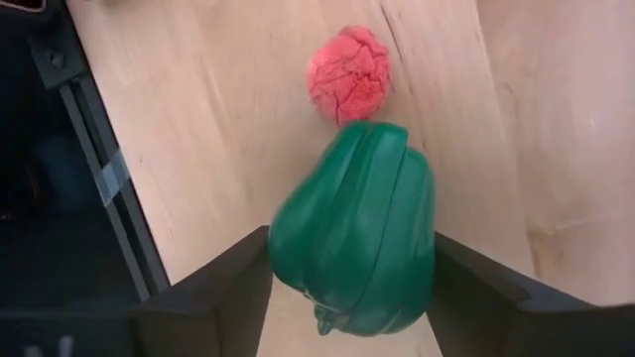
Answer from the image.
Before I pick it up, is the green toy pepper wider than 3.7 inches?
No
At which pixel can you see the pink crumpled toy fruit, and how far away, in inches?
(x=349, y=73), 3.8 inches
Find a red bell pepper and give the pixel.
This image doesn't seem to have a red bell pepper in it.
